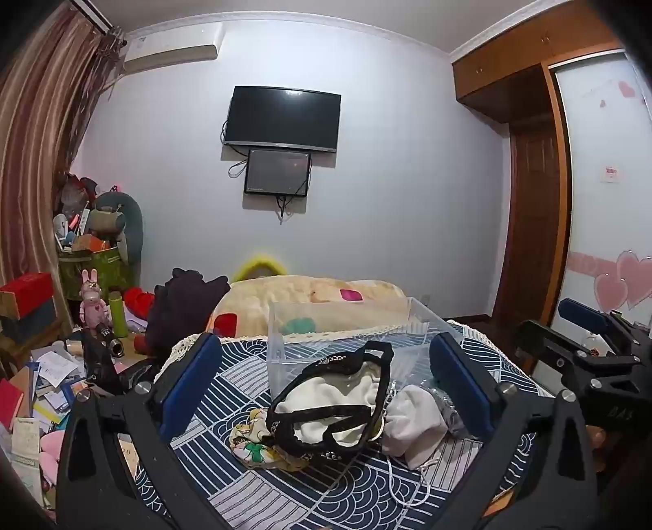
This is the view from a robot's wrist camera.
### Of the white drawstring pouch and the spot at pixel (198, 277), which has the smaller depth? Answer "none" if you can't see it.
The white drawstring pouch

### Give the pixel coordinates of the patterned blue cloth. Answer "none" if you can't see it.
(228, 367)

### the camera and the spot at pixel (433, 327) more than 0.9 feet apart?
Yes

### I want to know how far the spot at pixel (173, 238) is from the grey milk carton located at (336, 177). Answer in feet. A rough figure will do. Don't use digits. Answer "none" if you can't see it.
none

